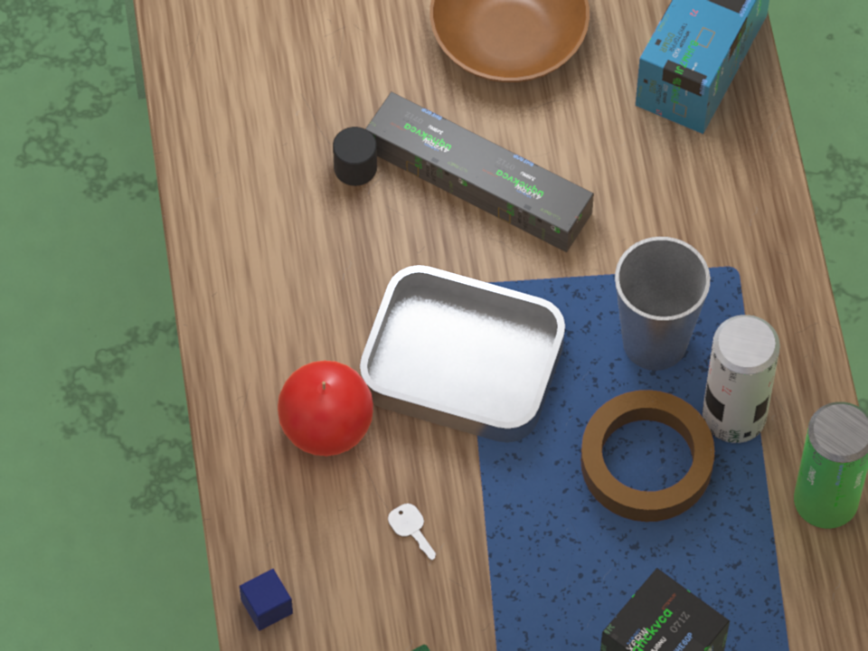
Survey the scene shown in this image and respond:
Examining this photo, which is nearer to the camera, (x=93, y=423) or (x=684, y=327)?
(x=684, y=327)

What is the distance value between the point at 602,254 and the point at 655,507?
0.826 feet

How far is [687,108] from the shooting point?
9.976ft

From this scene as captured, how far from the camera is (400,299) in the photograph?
2.985 metres

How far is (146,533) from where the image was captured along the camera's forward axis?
11.667 feet

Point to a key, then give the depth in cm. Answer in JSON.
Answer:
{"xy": [410, 526], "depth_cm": 289.0}

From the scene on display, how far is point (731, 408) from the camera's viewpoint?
112.90 inches

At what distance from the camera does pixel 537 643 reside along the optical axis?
2844 millimetres

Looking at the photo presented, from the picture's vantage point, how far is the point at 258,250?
301.3cm

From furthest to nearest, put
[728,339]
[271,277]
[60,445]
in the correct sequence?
[60,445] → [271,277] → [728,339]

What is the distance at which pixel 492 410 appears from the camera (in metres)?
2.937

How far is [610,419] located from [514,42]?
385 millimetres

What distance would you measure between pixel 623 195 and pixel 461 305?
0.578 feet

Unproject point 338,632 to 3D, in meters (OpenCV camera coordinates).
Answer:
(-0.077, 0.246, 2.851)

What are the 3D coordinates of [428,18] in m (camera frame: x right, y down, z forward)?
(-0.005, -0.270, 3.120)

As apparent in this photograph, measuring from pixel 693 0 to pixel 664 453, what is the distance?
401mm

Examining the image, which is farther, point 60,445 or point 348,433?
point 60,445

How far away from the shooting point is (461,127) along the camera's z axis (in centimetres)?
302.7
